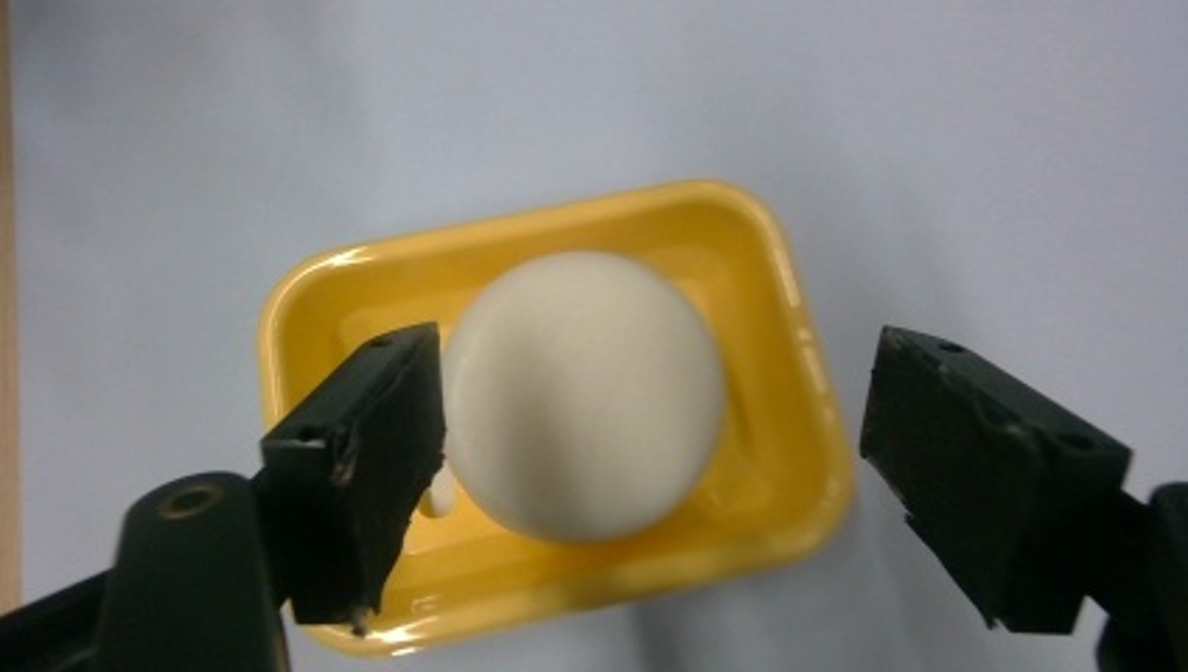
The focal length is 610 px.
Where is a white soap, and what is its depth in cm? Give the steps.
Location: (578, 362)
Edge pixels: (584, 253), (584, 539)
Apparent size = 539 - 253 = 286 px
Actual size ~ 6.2 cm
Distance from the camera = focal length * actual size / apparent size = 610 * 6.2 / 286 = 13.2 cm
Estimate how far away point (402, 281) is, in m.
0.16
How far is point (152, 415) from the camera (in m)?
0.17
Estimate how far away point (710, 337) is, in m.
0.14
